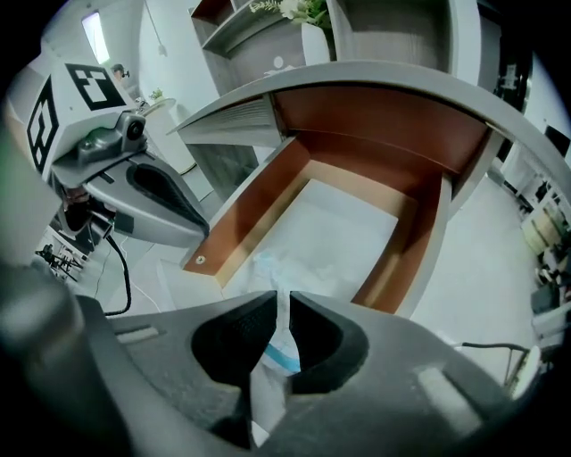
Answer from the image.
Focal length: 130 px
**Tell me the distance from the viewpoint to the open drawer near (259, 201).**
Roughly 17.3 centimetres

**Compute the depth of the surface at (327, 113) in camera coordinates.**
Roughly 10.8 centimetres

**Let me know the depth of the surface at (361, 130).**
Roughly 10.3 centimetres

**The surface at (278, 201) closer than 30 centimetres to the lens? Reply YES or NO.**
YES

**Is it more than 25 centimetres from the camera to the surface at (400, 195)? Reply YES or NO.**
NO

